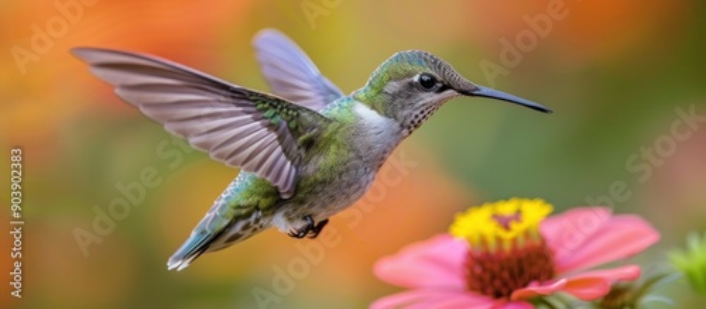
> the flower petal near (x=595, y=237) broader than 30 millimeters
no
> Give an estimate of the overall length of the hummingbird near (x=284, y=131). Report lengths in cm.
My estimate is 9.2 centimeters.
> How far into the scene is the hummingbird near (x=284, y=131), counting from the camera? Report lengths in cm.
Roughly 30.5 centimeters from the viewpoint.
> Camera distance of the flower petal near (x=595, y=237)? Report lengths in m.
Depth: 0.337 meters.
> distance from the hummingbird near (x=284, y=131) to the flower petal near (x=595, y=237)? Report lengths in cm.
Somewhere around 7.9 centimeters.
